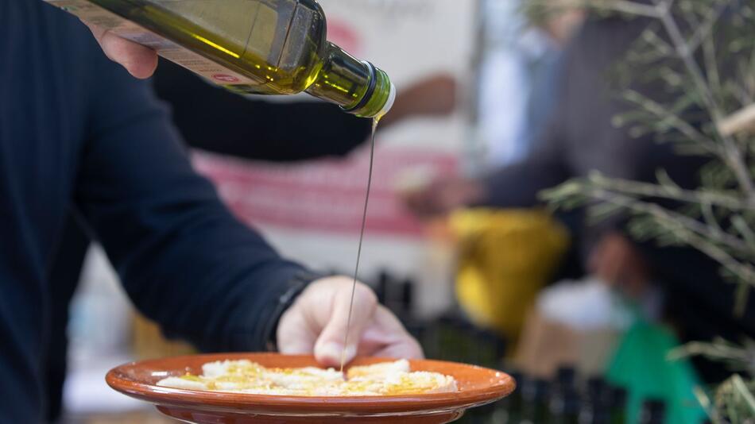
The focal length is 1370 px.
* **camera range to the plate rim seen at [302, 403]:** 0.75 m.
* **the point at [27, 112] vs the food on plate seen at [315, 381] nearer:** The food on plate seen at [315, 381].
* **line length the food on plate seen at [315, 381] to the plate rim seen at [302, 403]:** 0.15 m.
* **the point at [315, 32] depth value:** 0.83 m.
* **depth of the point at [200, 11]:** 0.79 m.
